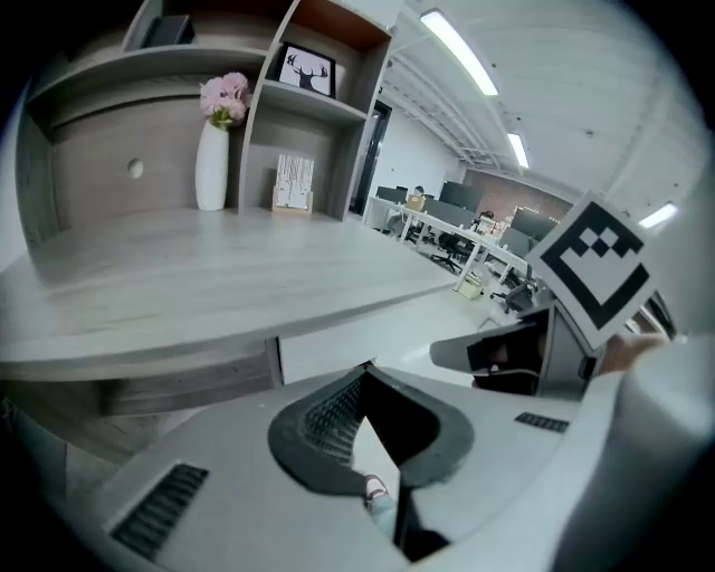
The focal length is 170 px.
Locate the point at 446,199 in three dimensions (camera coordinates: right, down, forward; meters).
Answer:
(1.224, -1.227, 2.110)

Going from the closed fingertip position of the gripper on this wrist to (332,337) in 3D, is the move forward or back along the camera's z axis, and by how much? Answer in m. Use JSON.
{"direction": "forward", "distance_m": 0.081}

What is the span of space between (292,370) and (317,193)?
0.485 metres

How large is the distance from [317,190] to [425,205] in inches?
93.47

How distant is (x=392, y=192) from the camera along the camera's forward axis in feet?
9.401

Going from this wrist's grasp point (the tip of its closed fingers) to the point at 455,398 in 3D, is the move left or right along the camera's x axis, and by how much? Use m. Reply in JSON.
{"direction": "right", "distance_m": 0.035}

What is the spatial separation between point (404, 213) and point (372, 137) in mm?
1821

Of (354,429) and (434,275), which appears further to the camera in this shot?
(434,275)

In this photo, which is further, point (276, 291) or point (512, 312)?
point (512, 312)

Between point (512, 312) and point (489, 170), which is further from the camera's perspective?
point (489, 170)

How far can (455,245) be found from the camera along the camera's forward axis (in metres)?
2.697

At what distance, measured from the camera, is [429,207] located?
2288 mm

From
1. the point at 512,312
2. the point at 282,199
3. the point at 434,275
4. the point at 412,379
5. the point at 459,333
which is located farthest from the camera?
the point at 512,312

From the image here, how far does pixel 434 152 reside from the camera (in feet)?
10.758

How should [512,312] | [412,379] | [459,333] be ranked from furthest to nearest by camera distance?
[512,312]
[459,333]
[412,379]

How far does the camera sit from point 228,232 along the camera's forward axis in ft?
0.688

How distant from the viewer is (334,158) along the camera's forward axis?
432 mm

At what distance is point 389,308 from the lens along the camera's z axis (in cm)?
23.2

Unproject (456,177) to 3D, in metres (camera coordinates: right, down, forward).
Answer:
(2.758, -3.120, 3.993)

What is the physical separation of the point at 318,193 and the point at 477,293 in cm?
238.0

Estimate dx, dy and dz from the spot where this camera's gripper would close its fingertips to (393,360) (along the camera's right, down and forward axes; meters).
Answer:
(0.194, 0.403, 0.853)

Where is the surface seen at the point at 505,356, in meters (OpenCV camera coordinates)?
(0.103, 0.051, 0.093)

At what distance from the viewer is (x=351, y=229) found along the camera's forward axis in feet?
1.252

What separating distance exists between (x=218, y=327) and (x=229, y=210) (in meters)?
0.365

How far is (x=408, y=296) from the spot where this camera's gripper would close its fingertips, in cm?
10.3

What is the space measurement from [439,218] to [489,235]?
2.429 ft

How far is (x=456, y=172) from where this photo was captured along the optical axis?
3.904m
